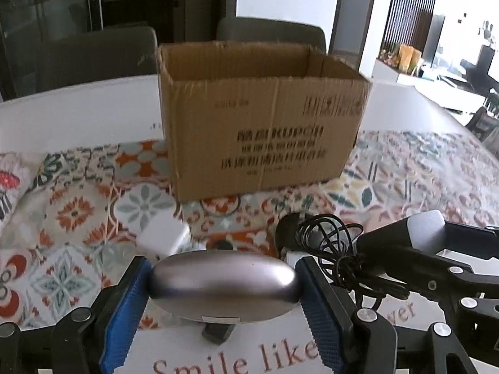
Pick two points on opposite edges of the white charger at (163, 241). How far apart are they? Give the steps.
True size ≈ 4.5 cm
Edges: (153, 255), (181, 220)
Size in pixels = √((181 - 153)² + (255 - 220)²) = 45 px
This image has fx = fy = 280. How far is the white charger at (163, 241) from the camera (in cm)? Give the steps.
Depth = focal length · true size / size in pixels = 280 · 4.5 / 45 = 28.0 cm
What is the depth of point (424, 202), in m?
0.353
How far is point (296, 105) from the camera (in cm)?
25.8
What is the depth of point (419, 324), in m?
0.220
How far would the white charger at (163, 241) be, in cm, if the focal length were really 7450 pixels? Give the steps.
Depth = focal length · true size / size in pixels = 7450 · 4.5 / 45 = 745.0 cm
